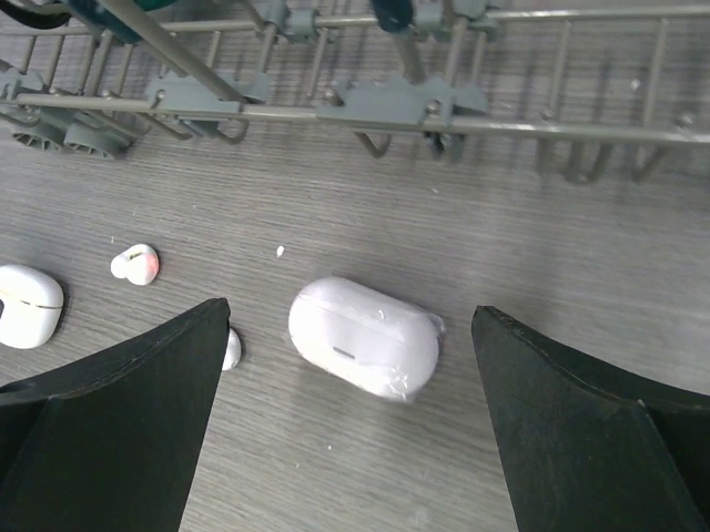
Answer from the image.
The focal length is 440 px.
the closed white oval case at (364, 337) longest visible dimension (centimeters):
6.6
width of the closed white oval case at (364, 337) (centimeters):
3.8
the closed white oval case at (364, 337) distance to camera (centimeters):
17.2
